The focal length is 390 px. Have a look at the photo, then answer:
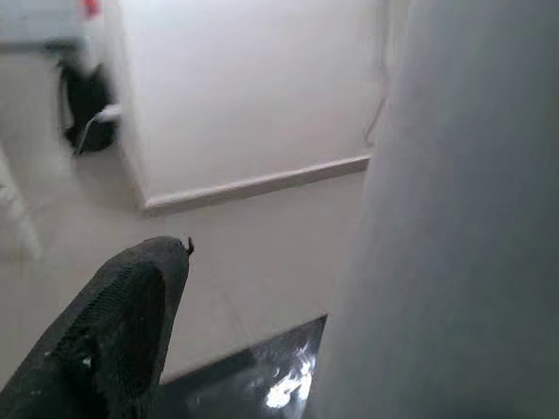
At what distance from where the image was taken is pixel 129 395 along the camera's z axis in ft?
0.223

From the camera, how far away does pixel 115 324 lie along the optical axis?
2.63 inches

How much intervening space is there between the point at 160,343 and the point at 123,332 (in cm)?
1.2

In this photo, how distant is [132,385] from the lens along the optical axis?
0.069 meters

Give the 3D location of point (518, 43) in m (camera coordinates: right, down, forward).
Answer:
(0.045, -0.032, 0.073)

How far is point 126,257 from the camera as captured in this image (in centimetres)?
8.2

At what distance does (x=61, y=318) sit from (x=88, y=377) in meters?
0.014

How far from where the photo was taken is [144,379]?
0.238ft

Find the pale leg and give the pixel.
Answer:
(461, 213)

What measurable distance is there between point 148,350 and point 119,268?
17 mm

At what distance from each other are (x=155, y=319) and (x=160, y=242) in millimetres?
22

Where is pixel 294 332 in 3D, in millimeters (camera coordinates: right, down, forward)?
(12, 94, 297)

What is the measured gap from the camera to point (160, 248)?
8.7 centimetres

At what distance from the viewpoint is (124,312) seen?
0.070m

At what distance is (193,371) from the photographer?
264mm
